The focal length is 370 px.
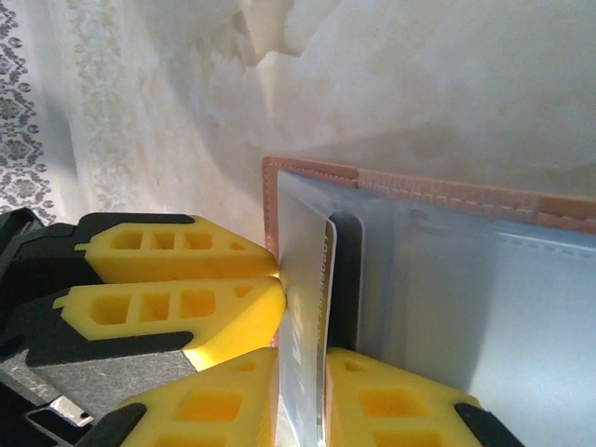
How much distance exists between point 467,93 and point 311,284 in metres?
0.060

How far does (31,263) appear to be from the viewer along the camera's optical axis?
0.114m

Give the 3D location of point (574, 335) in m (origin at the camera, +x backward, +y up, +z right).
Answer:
(-0.063, -0.019, 0.048)

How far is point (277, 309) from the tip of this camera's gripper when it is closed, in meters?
0.030

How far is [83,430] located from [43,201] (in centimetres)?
58.8

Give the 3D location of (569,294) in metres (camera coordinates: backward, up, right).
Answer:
(-0.063, -0.012, 0.047)

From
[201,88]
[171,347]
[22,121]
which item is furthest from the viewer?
[22,121]

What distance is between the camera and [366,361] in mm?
80

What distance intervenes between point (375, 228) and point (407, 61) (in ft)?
0.136

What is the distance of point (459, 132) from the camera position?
3.18 inches

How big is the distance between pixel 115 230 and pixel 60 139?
1.834 feet

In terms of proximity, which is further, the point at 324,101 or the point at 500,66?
the point at 324,101

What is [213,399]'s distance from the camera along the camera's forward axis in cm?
7.1

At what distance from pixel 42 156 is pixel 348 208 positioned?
24.82 inches

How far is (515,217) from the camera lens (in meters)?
0.071

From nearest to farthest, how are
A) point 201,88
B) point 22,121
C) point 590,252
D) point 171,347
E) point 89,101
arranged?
1. point 590,252
2. point 171,347
3. point 201,88
4. point 89,101
5. point 22,121

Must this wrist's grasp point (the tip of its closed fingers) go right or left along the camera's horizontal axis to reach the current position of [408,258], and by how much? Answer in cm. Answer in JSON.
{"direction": "right", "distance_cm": 2.7}

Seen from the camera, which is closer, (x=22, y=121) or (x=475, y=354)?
(x=475, y=354)

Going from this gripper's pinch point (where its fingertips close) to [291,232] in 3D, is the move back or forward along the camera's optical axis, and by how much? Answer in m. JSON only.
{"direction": "forward", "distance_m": 0.025}

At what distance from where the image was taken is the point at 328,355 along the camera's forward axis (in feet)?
0.277

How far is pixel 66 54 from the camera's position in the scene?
43.9 cm

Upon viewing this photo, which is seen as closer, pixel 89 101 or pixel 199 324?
pixel 199 324

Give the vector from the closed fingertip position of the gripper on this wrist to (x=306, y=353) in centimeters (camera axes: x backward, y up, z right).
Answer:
(-1.3, -0.1, 0.2)

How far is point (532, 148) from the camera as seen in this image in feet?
0.230

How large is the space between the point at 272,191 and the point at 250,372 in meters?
0.077

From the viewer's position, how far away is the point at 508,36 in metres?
0.070

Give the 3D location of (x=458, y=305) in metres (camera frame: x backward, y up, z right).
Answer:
(-0.080, -0.017, 0.035)
